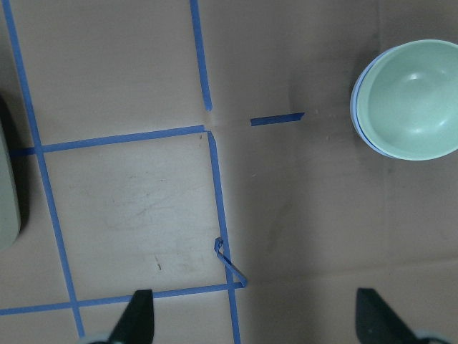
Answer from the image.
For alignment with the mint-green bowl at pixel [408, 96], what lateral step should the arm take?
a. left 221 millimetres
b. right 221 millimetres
b. right 221 millimetres
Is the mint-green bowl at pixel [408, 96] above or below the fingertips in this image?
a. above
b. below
a. above
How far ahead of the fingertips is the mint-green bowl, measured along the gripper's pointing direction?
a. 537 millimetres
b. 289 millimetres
b. 289 millimetres
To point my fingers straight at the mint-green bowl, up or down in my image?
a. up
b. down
a. up
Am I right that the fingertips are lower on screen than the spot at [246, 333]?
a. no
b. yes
a. no
